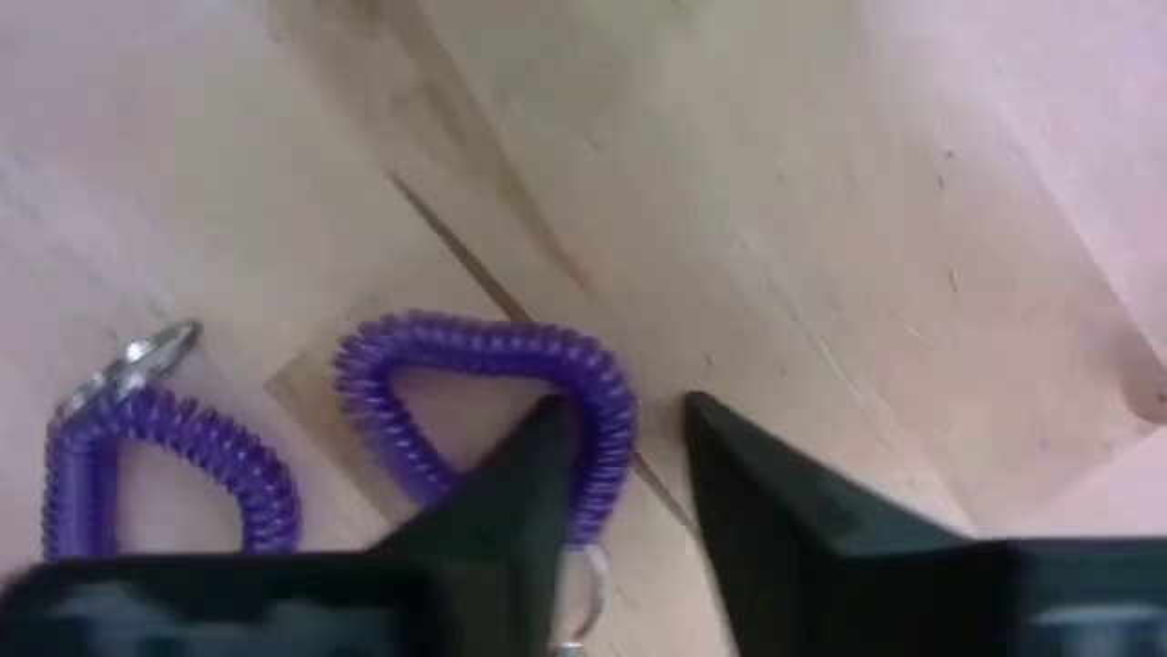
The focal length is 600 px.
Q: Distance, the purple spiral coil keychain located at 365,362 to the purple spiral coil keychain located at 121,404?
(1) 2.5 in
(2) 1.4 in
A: (2) 1.4 in
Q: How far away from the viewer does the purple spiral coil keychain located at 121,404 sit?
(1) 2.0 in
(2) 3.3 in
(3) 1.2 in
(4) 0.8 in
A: (2) 3.3 in
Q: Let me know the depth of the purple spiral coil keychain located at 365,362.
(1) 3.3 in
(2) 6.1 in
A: (1) 3.3 in
